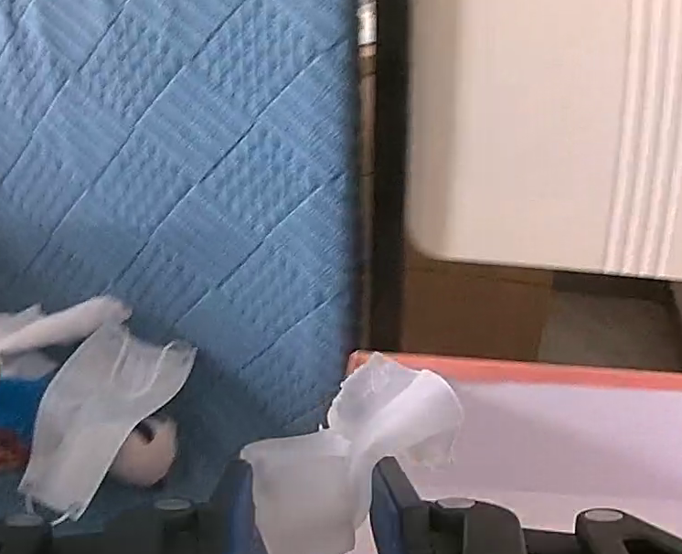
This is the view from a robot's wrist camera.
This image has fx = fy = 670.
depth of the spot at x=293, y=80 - 15.4 in
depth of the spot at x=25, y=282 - 20.4 in
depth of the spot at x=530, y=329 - 38.9 in
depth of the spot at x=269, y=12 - 14.9 in
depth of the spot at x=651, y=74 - 13.9 in
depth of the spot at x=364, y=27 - 14.8 in
